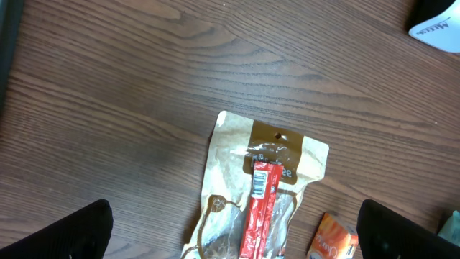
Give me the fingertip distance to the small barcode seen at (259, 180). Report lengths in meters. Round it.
0.17 m

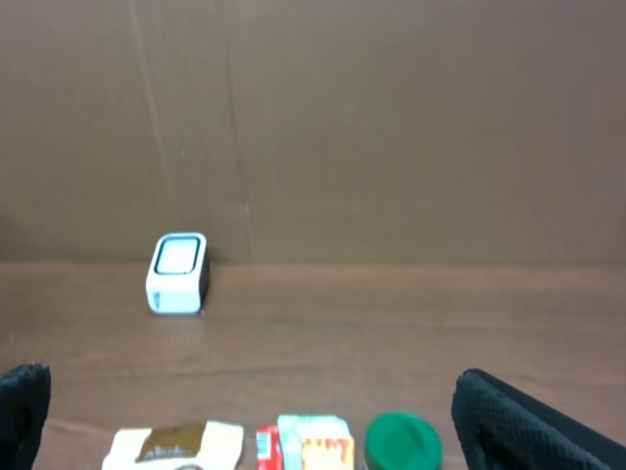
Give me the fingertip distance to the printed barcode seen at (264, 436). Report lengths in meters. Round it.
0.43 m

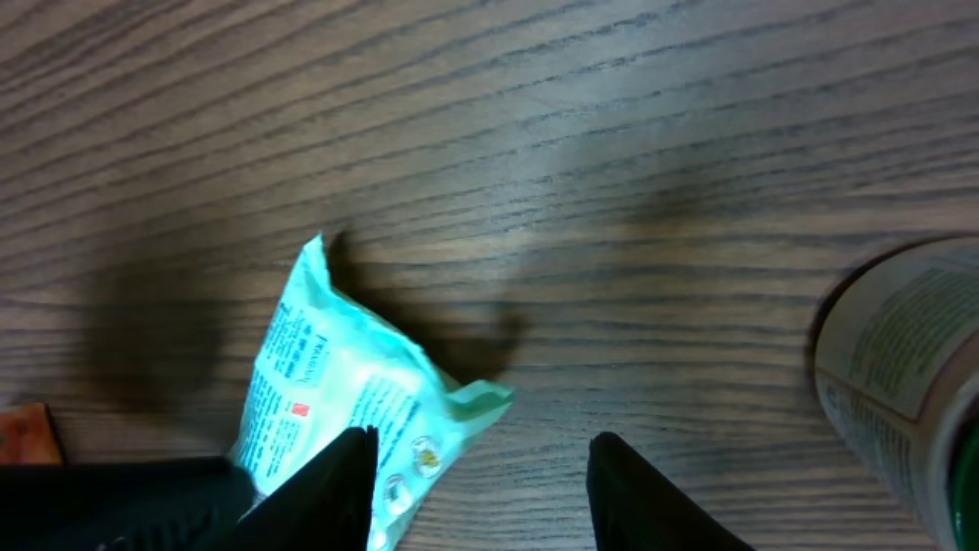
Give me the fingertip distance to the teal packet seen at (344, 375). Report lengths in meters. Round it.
0.07 m

